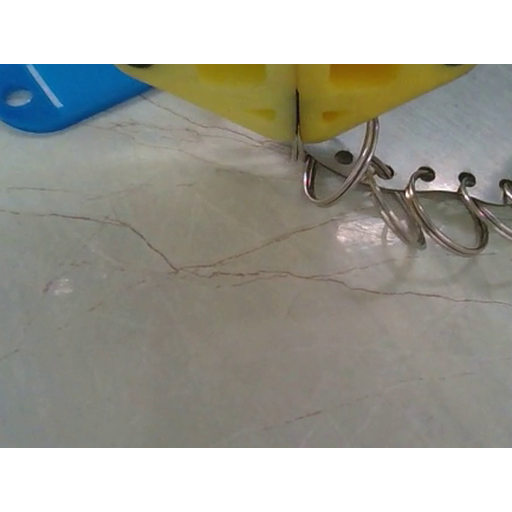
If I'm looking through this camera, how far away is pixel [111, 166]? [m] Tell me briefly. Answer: It's 0.105 meters away.
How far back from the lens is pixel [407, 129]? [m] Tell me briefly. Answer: About 0.114 meters.
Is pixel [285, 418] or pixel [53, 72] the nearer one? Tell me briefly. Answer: Pixel [285, 418] is in front.
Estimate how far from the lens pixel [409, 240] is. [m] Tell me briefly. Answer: Roughly 0.101 meters.
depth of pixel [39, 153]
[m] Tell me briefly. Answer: It's roughly 0.106 meters from the lens.
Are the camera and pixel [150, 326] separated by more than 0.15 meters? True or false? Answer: False
